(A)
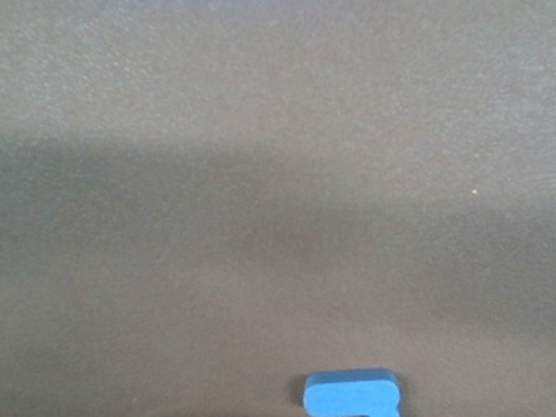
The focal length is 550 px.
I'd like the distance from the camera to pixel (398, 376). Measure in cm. ~14.1 centimeters.
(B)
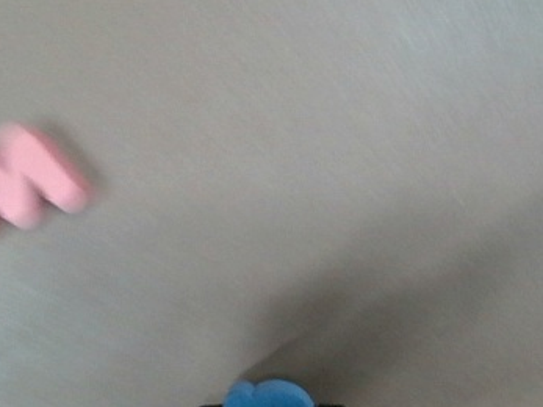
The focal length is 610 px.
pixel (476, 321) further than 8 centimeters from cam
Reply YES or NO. YES.
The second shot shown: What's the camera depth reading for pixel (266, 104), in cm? ~16.1 centimeters.
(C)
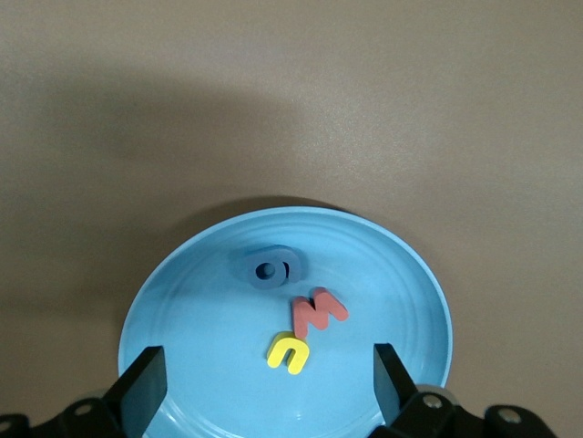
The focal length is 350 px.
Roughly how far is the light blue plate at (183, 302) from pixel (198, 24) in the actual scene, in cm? ~15.2 centimeters.
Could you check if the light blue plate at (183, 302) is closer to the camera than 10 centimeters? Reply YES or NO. NO.
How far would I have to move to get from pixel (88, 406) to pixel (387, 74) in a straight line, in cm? ~20.0 centimeters.
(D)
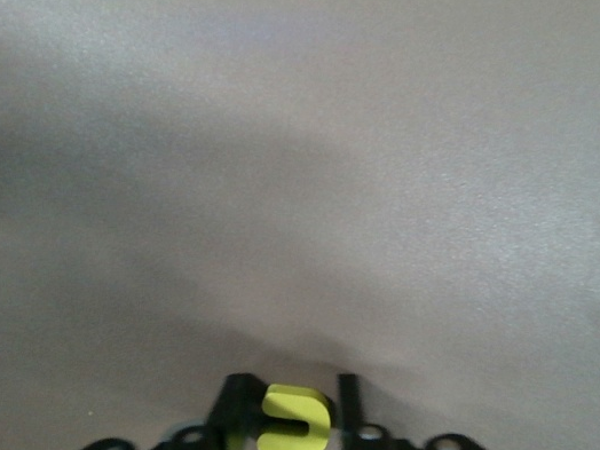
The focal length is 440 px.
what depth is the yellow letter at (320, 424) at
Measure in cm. ~14.9 centimeters.
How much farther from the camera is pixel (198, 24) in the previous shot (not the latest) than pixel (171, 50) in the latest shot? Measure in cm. 2.9 centimeters.
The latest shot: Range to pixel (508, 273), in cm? ~14.8 centimeters.
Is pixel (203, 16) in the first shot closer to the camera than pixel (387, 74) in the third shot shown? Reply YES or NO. YES.
